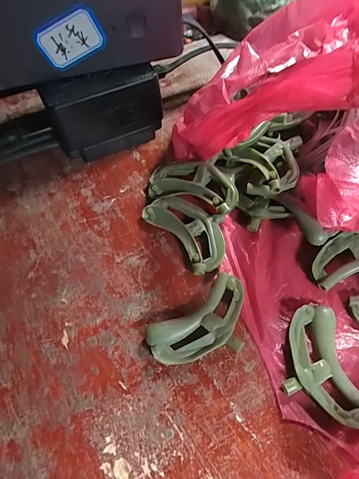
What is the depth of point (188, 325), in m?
0.170
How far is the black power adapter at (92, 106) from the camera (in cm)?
21.8
